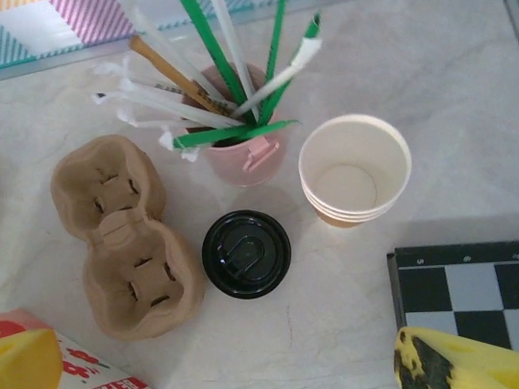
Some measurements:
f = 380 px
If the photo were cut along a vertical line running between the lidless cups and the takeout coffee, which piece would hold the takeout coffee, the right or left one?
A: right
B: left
B
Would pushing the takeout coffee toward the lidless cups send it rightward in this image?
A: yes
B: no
A
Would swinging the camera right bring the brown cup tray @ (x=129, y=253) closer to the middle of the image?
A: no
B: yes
A
